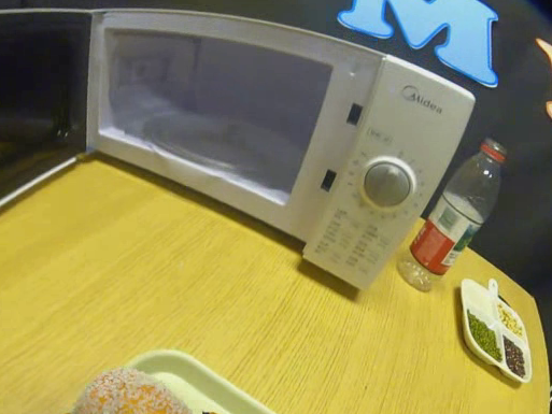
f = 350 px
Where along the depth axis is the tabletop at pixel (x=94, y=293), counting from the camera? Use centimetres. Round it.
About 23 centimetres.

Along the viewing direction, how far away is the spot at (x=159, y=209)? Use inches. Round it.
About 14 inches.

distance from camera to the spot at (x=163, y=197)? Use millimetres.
About 382 millimetres.

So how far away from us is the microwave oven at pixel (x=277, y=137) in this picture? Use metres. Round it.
About 0.35 metres.

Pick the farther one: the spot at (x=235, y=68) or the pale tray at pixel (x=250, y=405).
The spot at (x=235, y=68).

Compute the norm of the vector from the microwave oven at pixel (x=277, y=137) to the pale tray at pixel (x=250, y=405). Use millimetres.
About 278 millimetres.

